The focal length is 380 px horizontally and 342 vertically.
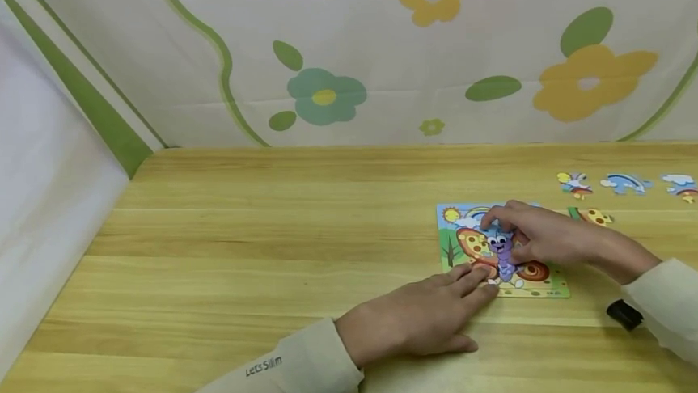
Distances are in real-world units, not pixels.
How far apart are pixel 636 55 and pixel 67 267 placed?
0.840 m

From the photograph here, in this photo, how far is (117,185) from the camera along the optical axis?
634 millimetres

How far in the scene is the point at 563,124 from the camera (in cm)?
57.8

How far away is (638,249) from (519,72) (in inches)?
11.26

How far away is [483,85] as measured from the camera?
52.4 centimetres

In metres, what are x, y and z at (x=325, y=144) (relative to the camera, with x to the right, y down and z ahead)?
(-0.043, -0.105, 0.672)

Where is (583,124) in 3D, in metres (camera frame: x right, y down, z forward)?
(0.375, -0.127, 0.576)

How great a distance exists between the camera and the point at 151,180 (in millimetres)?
658

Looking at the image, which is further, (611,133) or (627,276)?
(611,133)

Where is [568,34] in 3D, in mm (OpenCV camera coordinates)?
(276, -226, 441)

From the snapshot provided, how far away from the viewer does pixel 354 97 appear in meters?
0.567

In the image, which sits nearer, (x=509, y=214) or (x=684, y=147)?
(x=509, y=214)

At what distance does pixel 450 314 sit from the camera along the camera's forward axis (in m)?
0.386

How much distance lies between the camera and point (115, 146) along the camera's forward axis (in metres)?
0.665

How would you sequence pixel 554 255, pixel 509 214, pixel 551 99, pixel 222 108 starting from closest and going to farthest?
pixel 554 255 → pixel 509 214 → pixel 551 99 → pixel 222 108

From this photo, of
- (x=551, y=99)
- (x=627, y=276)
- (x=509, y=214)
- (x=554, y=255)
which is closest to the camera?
(x=627, y=276)

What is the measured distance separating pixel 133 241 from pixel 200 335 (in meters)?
0.208

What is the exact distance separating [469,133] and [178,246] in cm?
49.7

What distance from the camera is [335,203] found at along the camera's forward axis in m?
0.587

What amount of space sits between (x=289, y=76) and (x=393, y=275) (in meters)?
0.344

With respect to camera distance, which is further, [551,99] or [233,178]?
[233,178]

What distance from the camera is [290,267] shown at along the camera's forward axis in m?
0.531

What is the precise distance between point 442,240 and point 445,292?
12.4 centimetres
